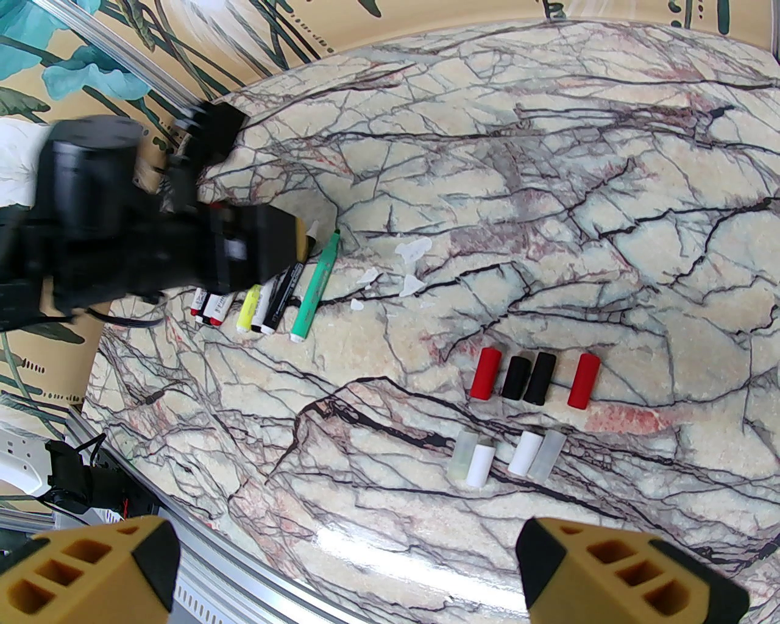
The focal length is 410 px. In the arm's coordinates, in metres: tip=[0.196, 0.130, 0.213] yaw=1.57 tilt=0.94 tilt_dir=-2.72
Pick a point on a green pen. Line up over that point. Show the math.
Green pen: at (299, 332)
Where the gripper would land: (502, 472)
Gap right in the picture ~ -0.182 m
Gap up in the picture ~ 0.138 m
Picture right, in the arm's axes = (cos(yaw), sin(yaw)) = (cos(1.57), sin(1.57)) = (0.001, 1.000)
Picture up, in the arm's axes = (-sin(yaw), cos(yaw)) = (-1.000, 0.001)
Move = gap right * picture right + gap up * picture up = -0.182 * (0.001, 1.000) + 0.138 * (-1.000, 0.001) = (-0.138, -0.182) m
Target = tip + move = (0.196, 0.130) + (-0.138, -0.182) = (0.058, -0.052) m
Length of the move = sqrt((-0.138)**2 + (-0.182)**2) = 0.228 m
Lined up before the move (within 0.02 m)? 0.228 >= 0.02, so no
